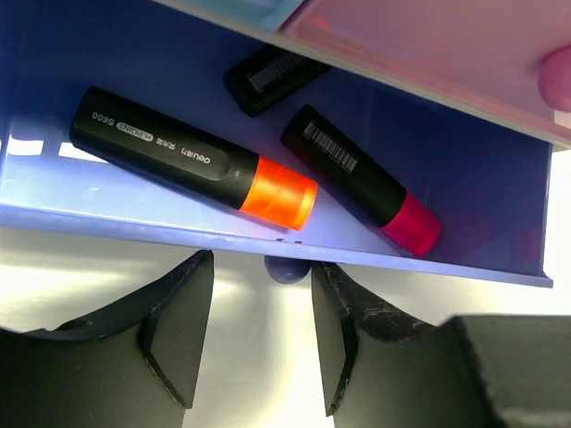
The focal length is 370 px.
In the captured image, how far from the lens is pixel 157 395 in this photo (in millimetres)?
81

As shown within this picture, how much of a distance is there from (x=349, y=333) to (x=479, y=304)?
226 mm

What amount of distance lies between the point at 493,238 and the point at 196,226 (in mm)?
153

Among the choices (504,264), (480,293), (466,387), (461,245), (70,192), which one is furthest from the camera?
(480,293)

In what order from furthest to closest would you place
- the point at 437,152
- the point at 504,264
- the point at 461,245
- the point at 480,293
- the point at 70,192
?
the point at 480,293 > the point at 437,152 > the point at 461,245 > the point at 504,264 > the point at 70,192

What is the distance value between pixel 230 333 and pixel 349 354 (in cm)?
11.5

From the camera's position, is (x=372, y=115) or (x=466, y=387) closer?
(x=466, y=387)

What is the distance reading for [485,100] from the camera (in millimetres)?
123

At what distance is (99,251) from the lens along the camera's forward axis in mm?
152

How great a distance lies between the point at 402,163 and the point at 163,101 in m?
0.142

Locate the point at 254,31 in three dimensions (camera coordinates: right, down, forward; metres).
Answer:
(-0.008, -0.048, 0.096)

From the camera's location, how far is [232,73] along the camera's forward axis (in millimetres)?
172

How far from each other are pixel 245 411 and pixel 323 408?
4.6 centimetres

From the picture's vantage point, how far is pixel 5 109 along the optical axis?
5.39 inches

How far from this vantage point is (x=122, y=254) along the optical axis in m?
0.156

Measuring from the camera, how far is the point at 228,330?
17.7cm

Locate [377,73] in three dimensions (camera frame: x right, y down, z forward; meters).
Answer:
(0.028, -0.042, 0.111)

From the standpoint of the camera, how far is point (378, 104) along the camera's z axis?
218 mm

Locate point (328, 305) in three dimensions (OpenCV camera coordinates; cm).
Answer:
(1.2, 2.6, 10.1)

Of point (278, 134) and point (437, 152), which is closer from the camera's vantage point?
point (278, 134)

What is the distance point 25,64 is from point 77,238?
0.072 meters

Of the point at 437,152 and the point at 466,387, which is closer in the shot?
the point at 466,387

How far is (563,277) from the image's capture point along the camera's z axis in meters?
0.307
